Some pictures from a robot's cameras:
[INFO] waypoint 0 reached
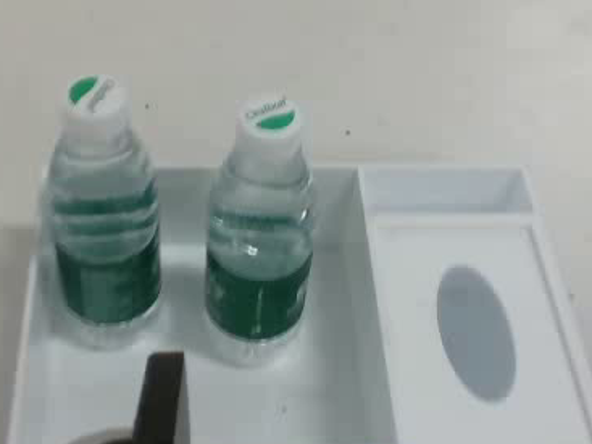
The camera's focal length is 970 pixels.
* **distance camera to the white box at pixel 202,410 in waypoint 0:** 560 millimeters
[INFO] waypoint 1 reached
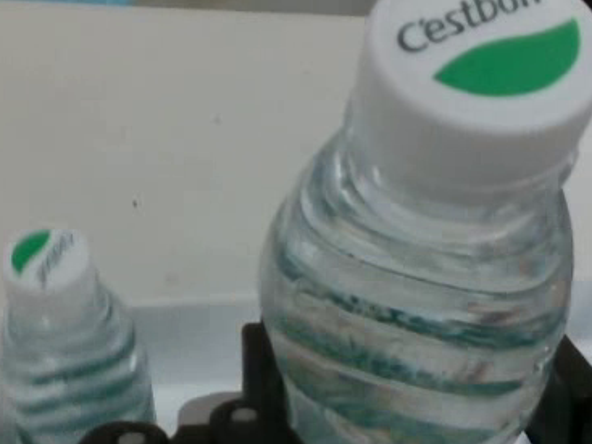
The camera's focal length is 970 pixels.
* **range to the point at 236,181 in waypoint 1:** 626 millimeters
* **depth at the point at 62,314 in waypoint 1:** 341 millimeters
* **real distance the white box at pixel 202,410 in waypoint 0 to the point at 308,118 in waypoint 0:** 268 millimeters
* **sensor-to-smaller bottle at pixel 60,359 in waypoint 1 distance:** 357 millimeters
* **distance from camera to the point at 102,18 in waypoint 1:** 737 millimeters
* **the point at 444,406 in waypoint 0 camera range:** 501 millimeters
